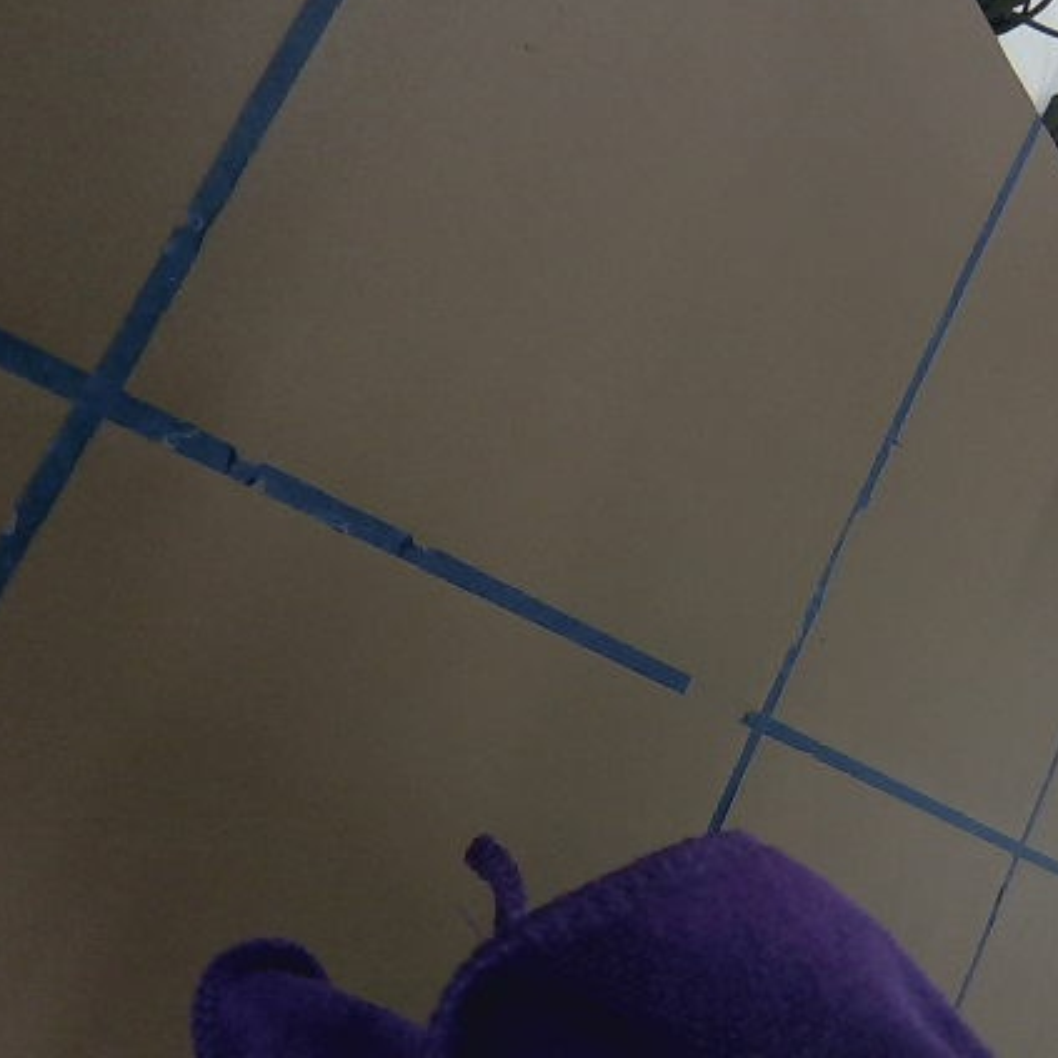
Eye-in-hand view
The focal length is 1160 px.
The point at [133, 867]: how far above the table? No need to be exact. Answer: about 0 centimeters
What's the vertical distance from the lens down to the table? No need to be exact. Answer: about 37 centimeters
